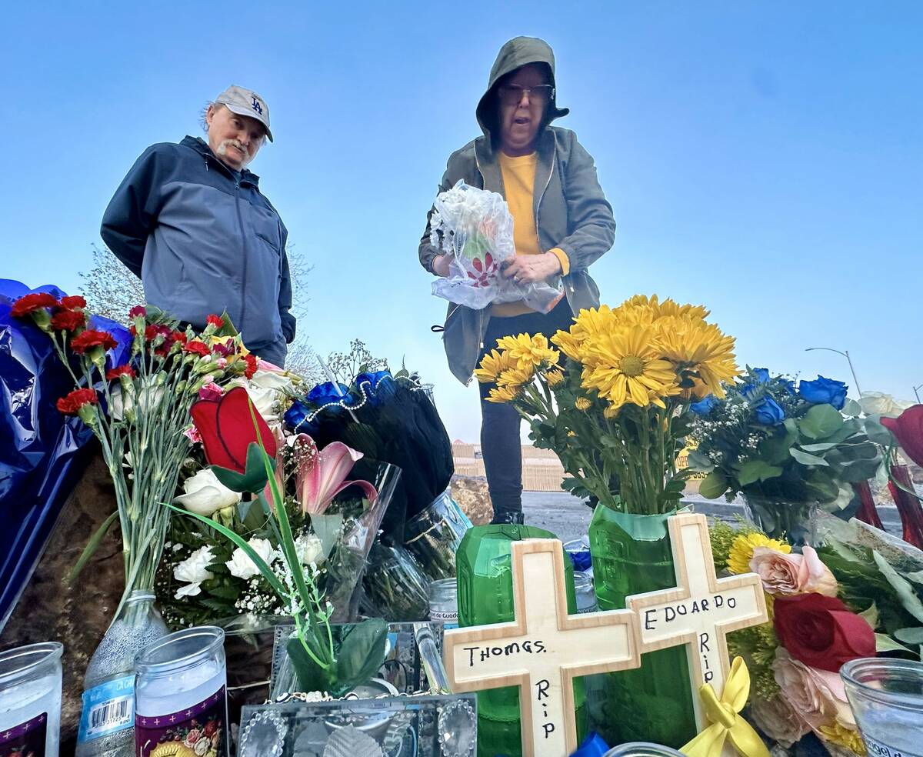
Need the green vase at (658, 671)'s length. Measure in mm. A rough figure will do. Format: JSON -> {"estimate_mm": 225}
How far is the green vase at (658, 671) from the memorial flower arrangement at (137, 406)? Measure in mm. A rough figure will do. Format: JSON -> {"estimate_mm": 608}
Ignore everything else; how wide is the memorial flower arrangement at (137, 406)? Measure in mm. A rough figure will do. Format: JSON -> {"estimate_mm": 221}
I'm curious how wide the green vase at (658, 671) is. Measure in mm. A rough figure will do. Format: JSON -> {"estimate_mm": 88}
